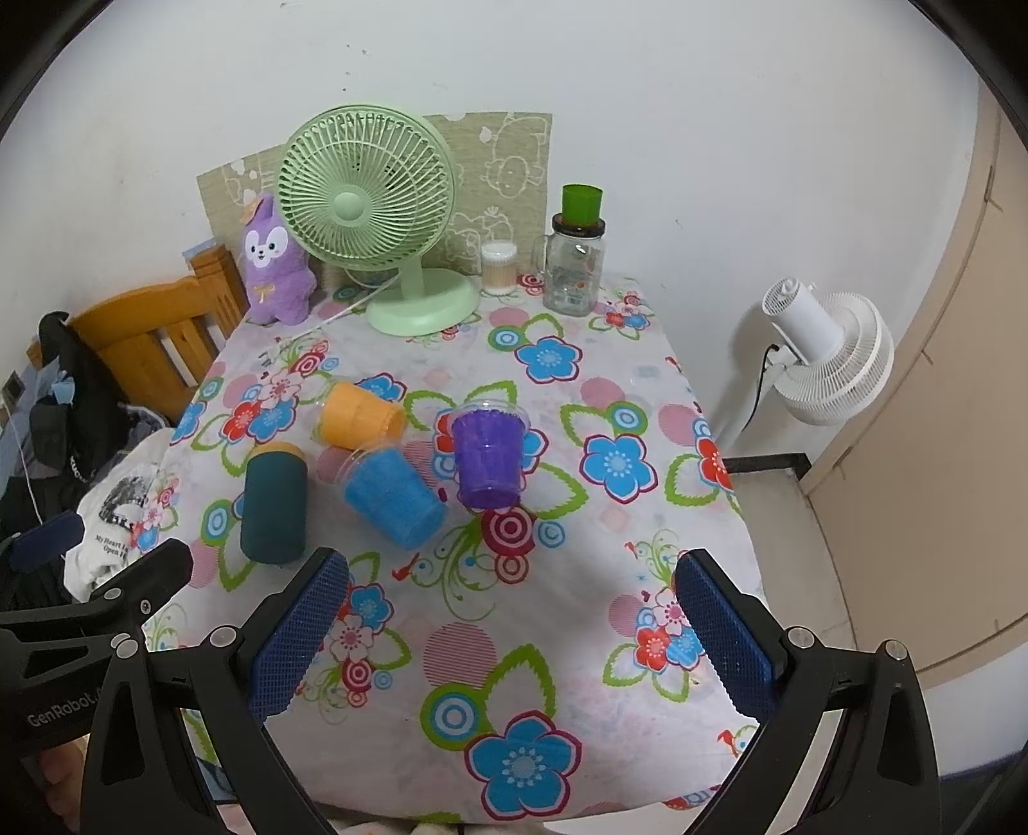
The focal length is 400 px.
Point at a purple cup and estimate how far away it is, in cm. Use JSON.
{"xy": [487, 458], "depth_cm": 33.0}
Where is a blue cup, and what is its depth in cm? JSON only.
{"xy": [392, 490], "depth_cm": 30.8}
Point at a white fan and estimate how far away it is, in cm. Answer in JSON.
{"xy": [829, 357], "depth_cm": 53.2}
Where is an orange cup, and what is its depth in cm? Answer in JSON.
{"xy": [360, 416], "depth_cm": 36.1}
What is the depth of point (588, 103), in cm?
41.5
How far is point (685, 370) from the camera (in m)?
0.836
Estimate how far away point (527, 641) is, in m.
0.286
